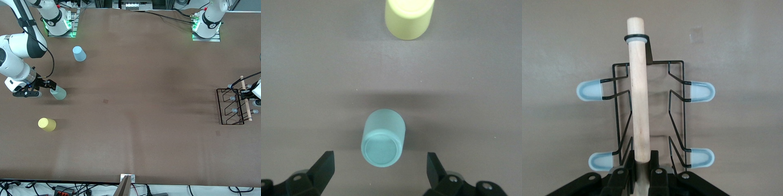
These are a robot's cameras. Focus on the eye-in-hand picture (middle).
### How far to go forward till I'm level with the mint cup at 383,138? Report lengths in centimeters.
4.2 centimeters

